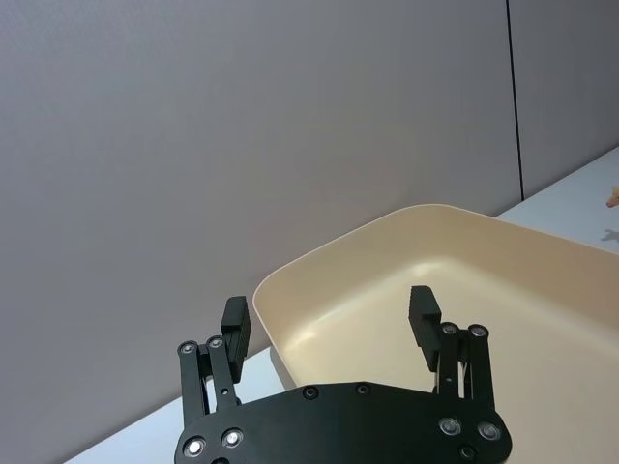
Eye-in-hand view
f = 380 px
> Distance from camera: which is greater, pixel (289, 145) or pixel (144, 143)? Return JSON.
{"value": "pixel (289, 145)"}
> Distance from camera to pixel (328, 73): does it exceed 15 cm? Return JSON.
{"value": true}
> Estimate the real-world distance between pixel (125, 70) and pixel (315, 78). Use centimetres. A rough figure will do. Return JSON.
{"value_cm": 16}
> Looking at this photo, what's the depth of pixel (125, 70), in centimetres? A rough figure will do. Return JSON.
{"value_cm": 27}
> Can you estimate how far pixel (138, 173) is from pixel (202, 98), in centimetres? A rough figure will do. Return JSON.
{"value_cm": 8}
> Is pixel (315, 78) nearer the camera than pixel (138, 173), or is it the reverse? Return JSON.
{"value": "pixel (138, 173)"}
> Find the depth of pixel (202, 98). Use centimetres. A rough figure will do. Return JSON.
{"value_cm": 30}
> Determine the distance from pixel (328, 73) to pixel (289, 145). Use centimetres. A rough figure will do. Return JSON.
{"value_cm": 7}
